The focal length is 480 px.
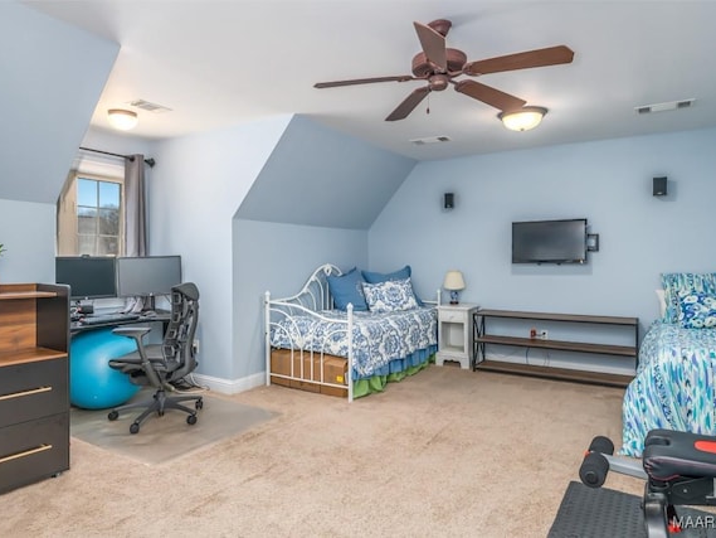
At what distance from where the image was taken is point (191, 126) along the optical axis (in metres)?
4.36

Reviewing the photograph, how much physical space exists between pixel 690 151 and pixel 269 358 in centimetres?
452

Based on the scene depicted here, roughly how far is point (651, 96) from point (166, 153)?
4309mm

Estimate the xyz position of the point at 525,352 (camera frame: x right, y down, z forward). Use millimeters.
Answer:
(1879, 933, 5384)

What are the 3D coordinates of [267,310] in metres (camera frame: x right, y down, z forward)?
(-0.90, 0.41, 4.70)

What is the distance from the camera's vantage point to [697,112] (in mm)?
4027

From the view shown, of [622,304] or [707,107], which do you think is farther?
[622,304]

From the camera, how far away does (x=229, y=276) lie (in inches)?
172

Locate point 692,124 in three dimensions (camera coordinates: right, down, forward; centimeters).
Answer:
(305, -132, 439)

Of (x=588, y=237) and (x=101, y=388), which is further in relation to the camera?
(x=588, y=237)

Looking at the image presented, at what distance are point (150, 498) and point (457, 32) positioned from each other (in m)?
2.94

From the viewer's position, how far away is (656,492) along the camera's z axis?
153cm

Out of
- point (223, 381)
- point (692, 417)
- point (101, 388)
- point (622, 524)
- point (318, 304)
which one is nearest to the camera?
point (622, 524)

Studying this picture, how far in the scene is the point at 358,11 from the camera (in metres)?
2.33

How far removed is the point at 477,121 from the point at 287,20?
2.30 m

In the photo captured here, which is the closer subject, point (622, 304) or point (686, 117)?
point (686, 117)

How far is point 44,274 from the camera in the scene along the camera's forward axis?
3190mm

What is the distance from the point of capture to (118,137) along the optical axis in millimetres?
4661

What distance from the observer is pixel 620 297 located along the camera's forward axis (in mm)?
4919

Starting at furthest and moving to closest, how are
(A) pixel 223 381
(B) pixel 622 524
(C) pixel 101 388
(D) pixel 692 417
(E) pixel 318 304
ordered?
(E) pixel 318 304
(A) pixel 223 381
(C) pixel 101 388
(D) pixel 692 417
(B) pixel 622 524

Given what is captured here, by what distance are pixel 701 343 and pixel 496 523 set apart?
201 cm

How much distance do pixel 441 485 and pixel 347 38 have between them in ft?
8.19

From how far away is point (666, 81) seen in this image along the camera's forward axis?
3.30m
